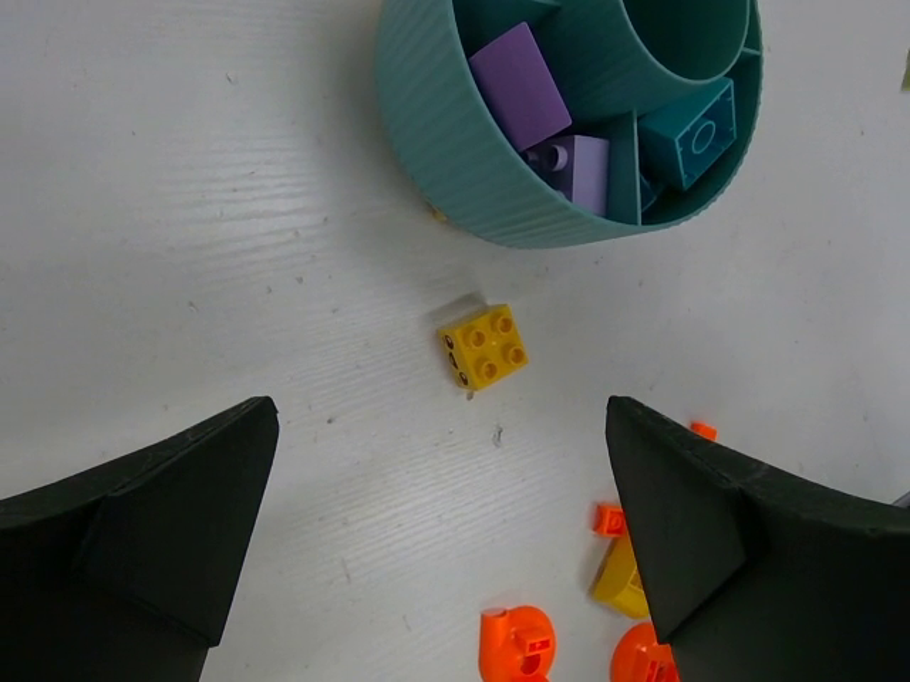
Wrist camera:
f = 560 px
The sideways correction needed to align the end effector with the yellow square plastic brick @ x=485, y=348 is 2 centimeters right.
